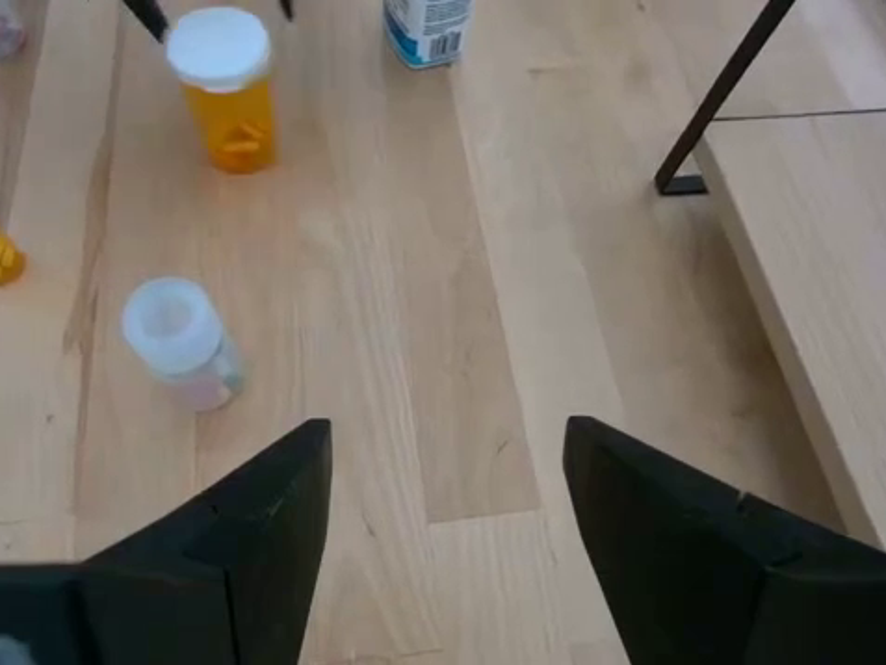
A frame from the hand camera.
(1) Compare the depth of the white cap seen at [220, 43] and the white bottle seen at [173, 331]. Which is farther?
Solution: The white cap.
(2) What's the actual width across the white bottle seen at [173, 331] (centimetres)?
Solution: 2.9 cm.
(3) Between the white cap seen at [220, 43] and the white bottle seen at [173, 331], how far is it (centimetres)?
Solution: 13.7 cm.
